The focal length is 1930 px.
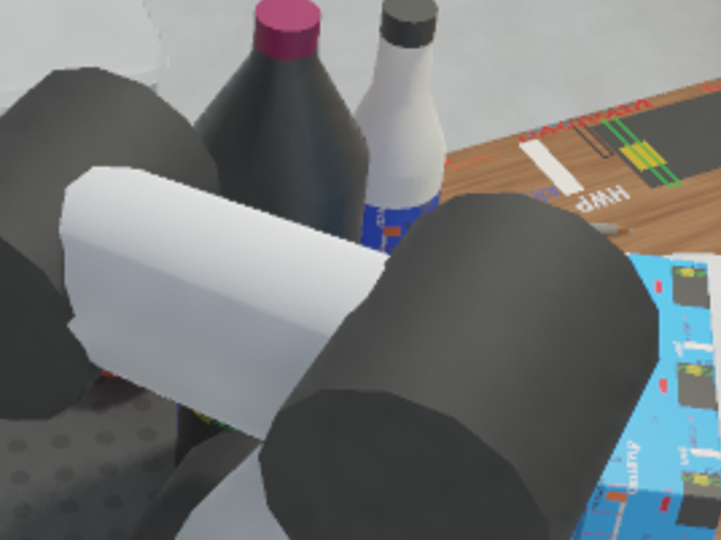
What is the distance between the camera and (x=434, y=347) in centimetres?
60.6

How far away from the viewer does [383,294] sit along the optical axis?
64.2cm

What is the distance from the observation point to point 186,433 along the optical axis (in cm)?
101.9

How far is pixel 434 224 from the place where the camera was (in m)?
0.669

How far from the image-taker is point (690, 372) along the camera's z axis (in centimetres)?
88.0

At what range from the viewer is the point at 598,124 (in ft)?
4.455

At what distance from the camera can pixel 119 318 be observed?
720mm

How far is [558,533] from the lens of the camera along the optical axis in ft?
1.987
